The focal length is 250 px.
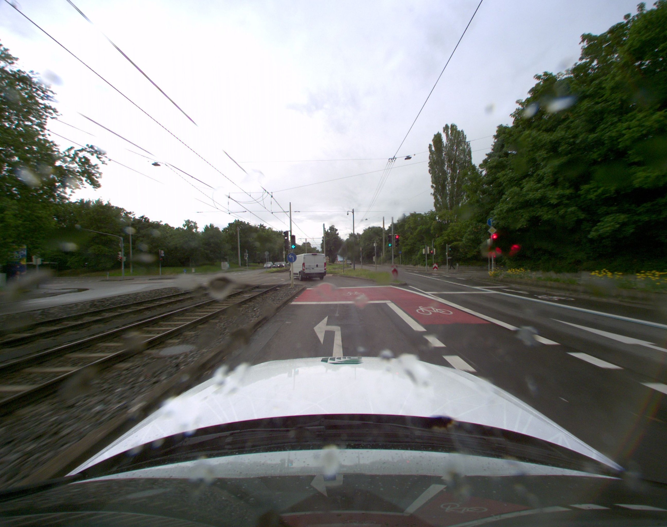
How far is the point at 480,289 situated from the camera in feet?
41.0

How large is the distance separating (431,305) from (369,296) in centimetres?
282

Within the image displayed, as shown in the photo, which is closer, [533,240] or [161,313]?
[161,313]

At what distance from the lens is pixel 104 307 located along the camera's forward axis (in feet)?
32.9

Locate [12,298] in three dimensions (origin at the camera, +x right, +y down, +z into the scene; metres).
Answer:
(-19.11, 2.12, 14.66)

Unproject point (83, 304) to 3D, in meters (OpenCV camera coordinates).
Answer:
(-10.06, 1.63, 9.84)

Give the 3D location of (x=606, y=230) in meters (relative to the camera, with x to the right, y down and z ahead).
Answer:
(11.11, -1.29, 10.35)

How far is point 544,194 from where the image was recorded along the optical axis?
491 inches

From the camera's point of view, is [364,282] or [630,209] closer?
[630,209]

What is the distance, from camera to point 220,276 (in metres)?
32.2

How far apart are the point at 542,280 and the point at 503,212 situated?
13.3 ft

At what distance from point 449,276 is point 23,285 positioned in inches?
1378

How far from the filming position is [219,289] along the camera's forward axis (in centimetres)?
1571

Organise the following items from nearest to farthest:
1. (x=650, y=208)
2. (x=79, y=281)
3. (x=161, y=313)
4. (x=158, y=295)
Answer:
(x=161, y=313), (x=650, y=208), (x=158, y=295), (x=79, y=281)

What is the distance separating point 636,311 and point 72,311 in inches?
717

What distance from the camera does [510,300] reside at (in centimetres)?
929

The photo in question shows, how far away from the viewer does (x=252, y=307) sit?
29.0 ft

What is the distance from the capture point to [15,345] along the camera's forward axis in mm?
5531

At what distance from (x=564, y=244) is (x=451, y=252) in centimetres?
2144

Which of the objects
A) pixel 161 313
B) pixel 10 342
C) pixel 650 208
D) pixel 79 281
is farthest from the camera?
pixel 79 281

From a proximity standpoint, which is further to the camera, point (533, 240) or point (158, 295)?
point (533, 240)

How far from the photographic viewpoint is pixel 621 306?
7772 millimetres

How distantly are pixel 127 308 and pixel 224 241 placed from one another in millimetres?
51879
